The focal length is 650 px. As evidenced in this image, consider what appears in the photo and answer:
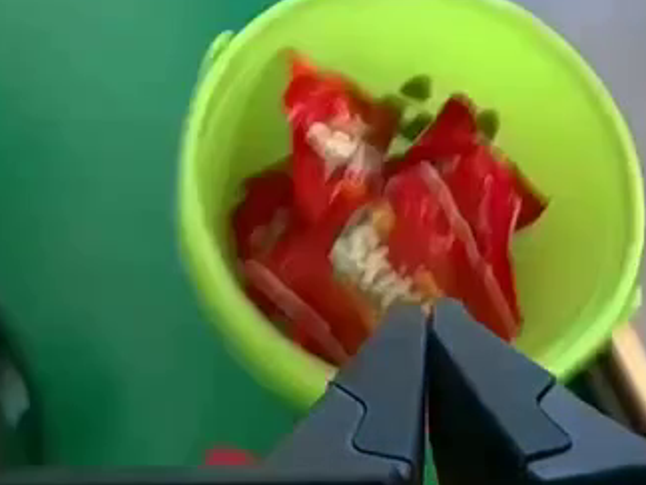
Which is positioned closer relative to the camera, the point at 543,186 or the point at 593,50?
the point at 543,186

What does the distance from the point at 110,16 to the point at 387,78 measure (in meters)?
0.162

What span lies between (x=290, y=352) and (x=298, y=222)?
5.9 centimetres

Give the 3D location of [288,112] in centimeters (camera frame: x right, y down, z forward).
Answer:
(-1.2, -4.6, 22.9)

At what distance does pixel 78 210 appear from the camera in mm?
303

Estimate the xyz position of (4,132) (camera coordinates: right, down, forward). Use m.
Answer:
(-0.148, -0.052, 0.310)

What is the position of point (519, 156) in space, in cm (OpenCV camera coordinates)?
(8.0, -3.5, 25.8)

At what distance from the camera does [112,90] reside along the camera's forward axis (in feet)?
1.060

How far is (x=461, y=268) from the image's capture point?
0.738ft

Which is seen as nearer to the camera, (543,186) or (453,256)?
(453,256)

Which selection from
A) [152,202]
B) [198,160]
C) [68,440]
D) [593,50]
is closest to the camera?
[198,160]

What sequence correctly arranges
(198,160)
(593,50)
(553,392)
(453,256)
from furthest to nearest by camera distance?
(593,50)
(453,256)
(198,160)
(553,392)

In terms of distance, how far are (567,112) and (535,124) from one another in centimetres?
1.7

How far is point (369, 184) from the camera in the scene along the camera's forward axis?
22.2 cm

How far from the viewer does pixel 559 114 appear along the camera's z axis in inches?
9.12

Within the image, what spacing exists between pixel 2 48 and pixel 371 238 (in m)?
0.222

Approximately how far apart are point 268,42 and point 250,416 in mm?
158

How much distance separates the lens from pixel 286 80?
0.229 meters

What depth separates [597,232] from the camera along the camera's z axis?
0.217 meters

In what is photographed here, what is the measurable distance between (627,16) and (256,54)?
60.30 inches

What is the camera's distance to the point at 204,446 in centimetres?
27.9

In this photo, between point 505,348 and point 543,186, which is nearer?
point 505,348

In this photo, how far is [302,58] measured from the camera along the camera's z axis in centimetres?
22.9
